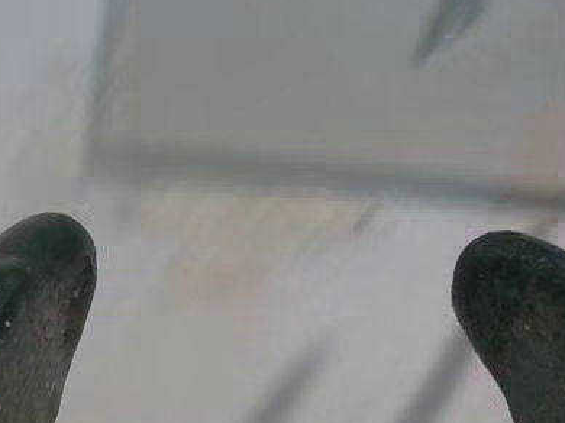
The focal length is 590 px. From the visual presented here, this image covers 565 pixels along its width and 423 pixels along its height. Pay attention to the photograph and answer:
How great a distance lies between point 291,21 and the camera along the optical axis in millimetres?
152

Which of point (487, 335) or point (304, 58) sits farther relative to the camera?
point (304, 58)

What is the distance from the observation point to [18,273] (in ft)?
0.23

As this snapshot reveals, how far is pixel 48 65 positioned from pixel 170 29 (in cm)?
3.1

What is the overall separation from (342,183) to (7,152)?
99 millimetres

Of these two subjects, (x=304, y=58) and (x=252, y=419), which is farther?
(x=252, y=419)

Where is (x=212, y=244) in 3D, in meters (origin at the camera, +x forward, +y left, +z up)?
(0.183, 0.022, -0.010)

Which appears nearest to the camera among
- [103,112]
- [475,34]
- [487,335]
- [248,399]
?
[487,335]

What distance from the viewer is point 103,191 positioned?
0.530 feet

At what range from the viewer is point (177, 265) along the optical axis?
0.600 feet

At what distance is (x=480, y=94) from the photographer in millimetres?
183

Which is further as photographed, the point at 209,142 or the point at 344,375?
the point at 344,375

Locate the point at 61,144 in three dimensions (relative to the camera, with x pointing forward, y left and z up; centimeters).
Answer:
(15.0, 5.8, 1.8)

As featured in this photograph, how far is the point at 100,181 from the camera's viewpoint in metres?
0.16

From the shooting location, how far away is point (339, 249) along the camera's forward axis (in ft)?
0.66

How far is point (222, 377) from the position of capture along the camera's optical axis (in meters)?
0.21

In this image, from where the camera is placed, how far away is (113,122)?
0.498 feet

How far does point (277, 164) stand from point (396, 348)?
0.10m

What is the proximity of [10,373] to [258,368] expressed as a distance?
161 mm

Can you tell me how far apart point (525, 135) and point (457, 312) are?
11.1 centimetres

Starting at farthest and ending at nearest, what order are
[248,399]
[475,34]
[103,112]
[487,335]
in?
[248,399] → [475,34] → [103,112] → [487,335]

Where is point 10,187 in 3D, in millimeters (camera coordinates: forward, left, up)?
(152, 73, 6)

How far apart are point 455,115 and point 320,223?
0.177 ft
